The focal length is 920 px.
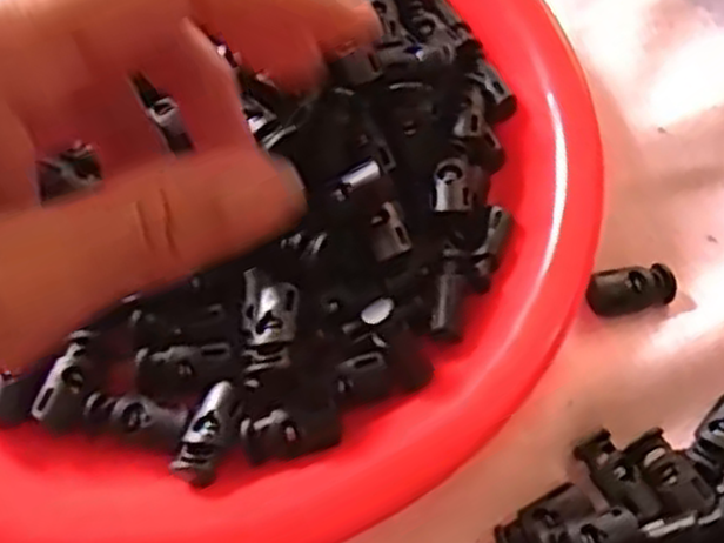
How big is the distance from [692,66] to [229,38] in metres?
0.20

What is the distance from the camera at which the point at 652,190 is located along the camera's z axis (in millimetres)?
306

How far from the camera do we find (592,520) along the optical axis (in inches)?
9.71

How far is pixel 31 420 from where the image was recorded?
0.27 metres

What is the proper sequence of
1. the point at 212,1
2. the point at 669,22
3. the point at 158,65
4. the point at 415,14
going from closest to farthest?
the point at 212,1 → the point at 158,65 → the point at 415,14 → the point at 669,22

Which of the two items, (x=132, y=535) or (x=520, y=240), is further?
(x=520, y=240)

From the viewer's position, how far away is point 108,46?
0.609 ft

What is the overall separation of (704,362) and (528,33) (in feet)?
0.42

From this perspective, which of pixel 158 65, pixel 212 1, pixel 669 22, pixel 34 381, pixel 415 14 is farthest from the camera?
pixel 669 22

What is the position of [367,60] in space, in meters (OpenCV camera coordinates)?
(0.002, -0.066, 0.286)

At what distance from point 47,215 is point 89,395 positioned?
3.89 inches

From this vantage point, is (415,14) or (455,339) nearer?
(455,339)

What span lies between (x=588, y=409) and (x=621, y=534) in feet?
0.12

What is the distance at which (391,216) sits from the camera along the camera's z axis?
0.28 m

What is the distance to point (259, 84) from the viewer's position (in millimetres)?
280

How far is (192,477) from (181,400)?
0.02 metres

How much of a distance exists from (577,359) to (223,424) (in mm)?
104

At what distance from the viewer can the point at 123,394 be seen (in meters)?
0.27

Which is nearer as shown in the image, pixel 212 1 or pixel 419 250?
pixel 212 1

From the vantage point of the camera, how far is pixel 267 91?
282 mm

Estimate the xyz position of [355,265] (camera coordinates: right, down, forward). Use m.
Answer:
(-0.002, -0.002, 0.278)

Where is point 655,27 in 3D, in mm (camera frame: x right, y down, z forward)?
(114, -95, 344)

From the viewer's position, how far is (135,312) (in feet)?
0.90
